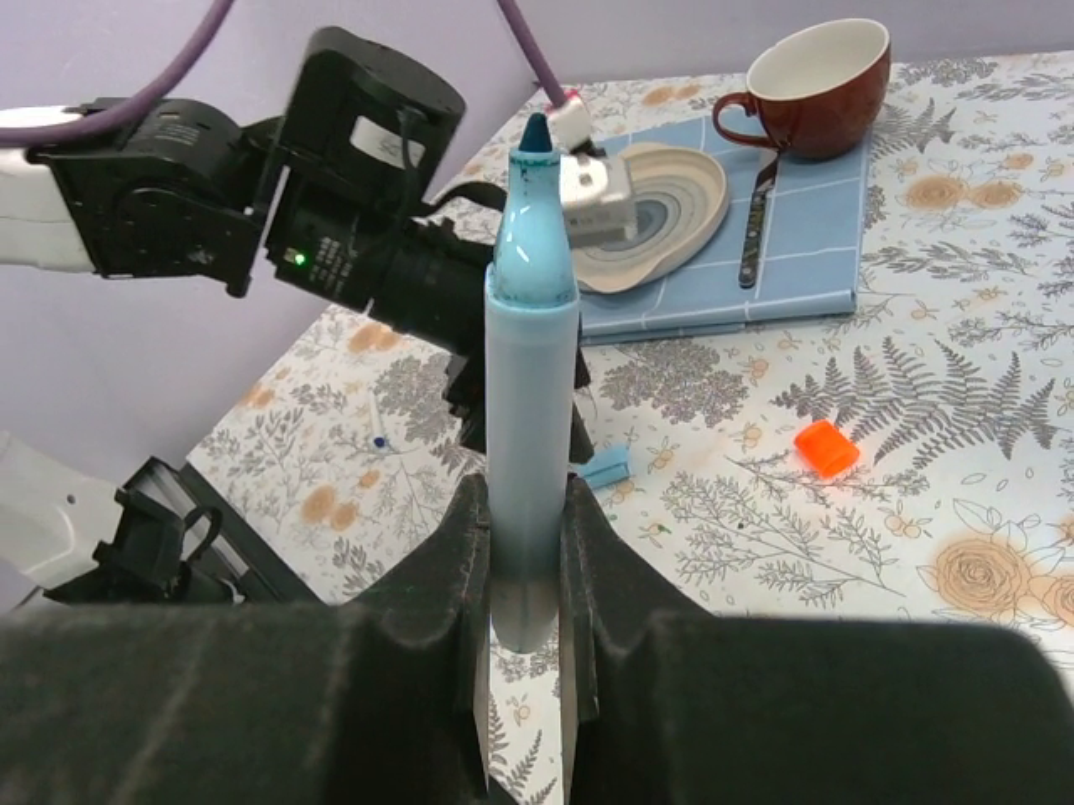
I need the width of the marker located at (531, 289).
(a) 1.1 inches
(b) 2.2 inches
(c) 0.5 inches
Answer:
c
What's the camera's distance to the marker located at (531, 289)?
(a) 13.8 inches
(b) 26.7 inches
(c) 3.7 inches
(d) 7.1 inches
Answer:
c
